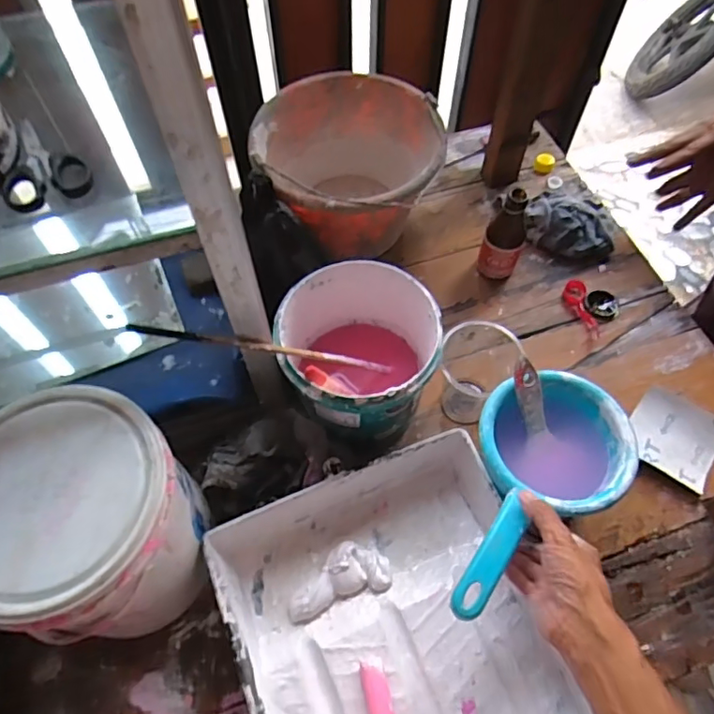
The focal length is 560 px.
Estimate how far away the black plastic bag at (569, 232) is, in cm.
78.0
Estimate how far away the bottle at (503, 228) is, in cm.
72.1
